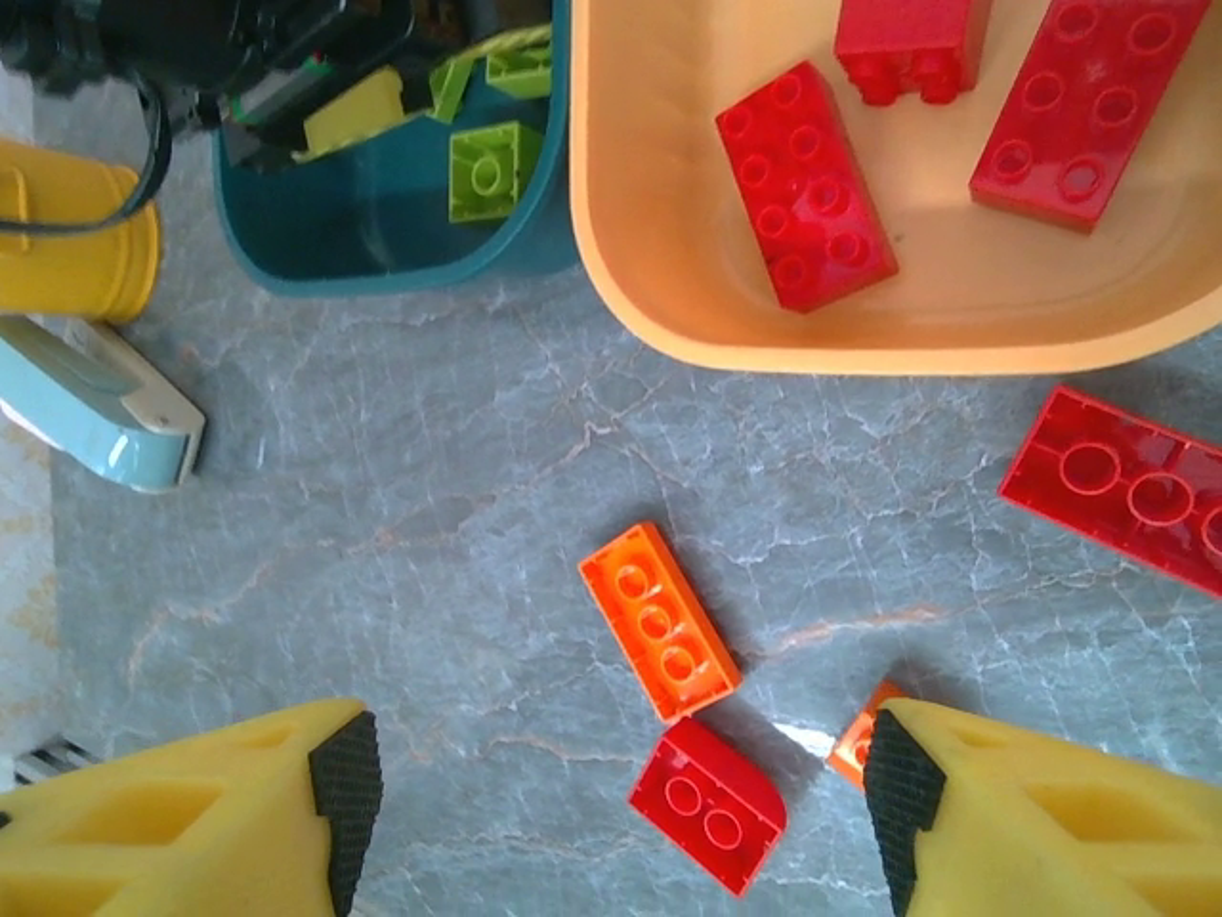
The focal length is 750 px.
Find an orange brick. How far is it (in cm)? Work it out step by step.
Location: (680, 660)
Opposite edges: (614, 541), (705, 705)
Span in pixels = sqrt((705 - 614)^2 + (705 - 541)^2) = 188 px
Physical span ≈ 6.3 cm
Depth = focal length * physical span / span in pixels = 750 * 6.3 / 188 = 25.1 cm
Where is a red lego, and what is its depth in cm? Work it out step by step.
Location: (1100, 62)
Opposite edges: (1022, 65), (1146, 128)
Span in pixels = sqrt((1146 - 1022)^2 + (128 - 65)^2) = 139 px
Physical span ≈ 3.2 cm
Depth = focal length * physical span / span in pixels = 750 * 3.2 / 139 = 17.3 cm
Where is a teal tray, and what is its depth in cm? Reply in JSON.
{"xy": [350, 224], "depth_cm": 32.5}
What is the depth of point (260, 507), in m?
0.39
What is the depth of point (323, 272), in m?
0.29
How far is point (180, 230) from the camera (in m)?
0.41
